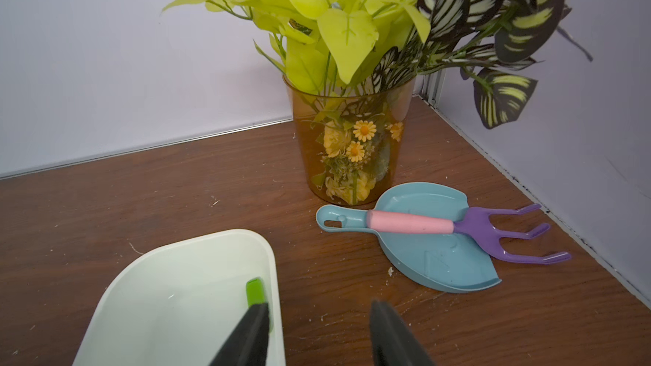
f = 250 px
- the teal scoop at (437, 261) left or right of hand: Right.
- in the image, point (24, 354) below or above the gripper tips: Below.
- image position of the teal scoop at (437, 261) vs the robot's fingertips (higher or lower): Higher.
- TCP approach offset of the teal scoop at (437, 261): 161 millimeters.
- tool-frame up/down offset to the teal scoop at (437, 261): Down 128 millimeters.
